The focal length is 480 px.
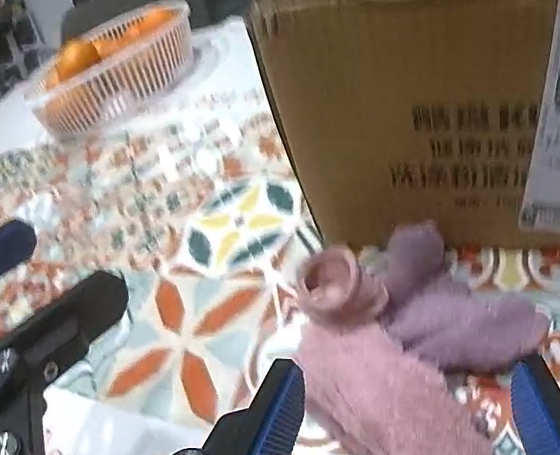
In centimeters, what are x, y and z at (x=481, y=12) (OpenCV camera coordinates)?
(7.1, -8.2, 15.4)

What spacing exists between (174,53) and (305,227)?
1.214ft

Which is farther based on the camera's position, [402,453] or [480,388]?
[480,388]

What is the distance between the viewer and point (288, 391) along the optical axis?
11.1 cm

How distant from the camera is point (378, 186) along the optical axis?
0.777 feet

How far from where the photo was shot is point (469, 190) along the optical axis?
0.219 meters

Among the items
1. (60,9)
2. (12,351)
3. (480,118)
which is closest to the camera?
(12,351)

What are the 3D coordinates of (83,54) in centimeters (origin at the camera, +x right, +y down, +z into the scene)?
(-27.9, -22.7, 58.1)

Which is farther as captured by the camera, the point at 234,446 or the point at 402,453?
the point at 402,453

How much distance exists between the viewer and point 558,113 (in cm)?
17.1

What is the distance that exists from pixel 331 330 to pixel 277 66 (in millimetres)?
123

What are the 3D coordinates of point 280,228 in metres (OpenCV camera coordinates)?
(0.000, 0.001, 0.317)

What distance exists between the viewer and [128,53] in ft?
1.634

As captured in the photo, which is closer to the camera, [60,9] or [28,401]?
[28,401]

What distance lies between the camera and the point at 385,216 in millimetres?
251

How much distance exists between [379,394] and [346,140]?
0.116 metres

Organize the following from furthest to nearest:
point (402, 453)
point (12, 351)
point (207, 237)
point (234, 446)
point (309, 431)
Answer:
1. point (207, 237)
2. point (309, 431)
3. point (402, 453)
4. point (12, 351)
5. point (234, 446)

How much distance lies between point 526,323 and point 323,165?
4.87 inches

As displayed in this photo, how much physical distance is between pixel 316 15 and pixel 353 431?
0.542 ft

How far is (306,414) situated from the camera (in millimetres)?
217

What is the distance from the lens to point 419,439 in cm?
14.7

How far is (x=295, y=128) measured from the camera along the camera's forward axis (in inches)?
8.93
